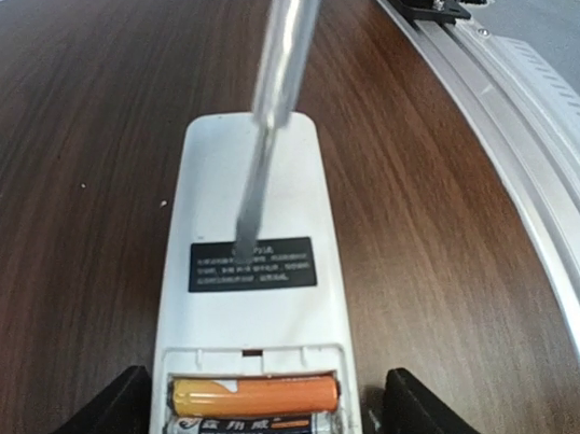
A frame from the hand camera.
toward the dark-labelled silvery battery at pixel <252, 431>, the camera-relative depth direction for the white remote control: closer
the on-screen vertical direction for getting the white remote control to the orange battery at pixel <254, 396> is down
